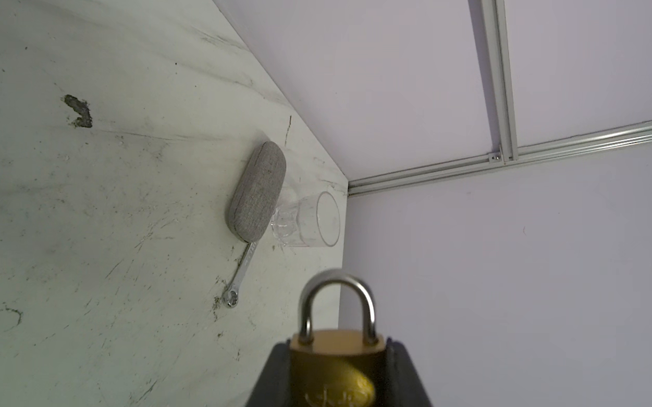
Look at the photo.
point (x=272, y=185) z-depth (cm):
53.4
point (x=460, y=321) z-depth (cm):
71.6
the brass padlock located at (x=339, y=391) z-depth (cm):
7.9
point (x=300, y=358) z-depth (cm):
8.6
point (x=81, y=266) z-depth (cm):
32.5
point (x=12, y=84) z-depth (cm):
28.9
